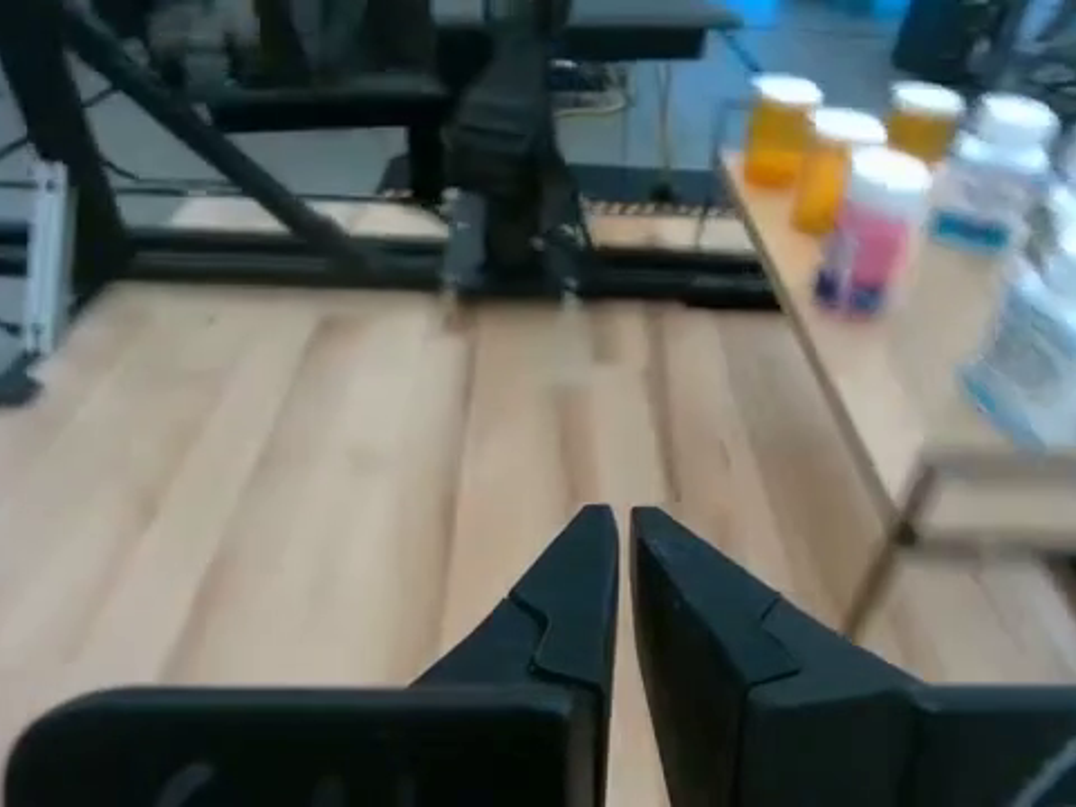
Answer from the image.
**Question:** If you tore the picture into two strips with a vertical tear separating the white bottle at pixel (1074, 337) from the white cap at pixel (891, 178), which strip would the white cap at pixel (891, 178) be on, the right or left strip?
(A) left
(B) right
**Answer:** (A) left

**Question:** If y coordinates were measured upward from the bottom edge of the photo, which of the white cap at pixel (891, 178) or the white bottle at pixel (1074, 337) would have the larger y?
(A) the white cap
(B) the white bottle
**Answer:** (A) the white cap

**Question:** In a mirrored copy of this image, which would be further right, the white cap at pixel (891, 178) or the white bottle at pixel (1074, 337)?
(A) the white bottle
(B) the white cap
**Answer:** (B) the white cap

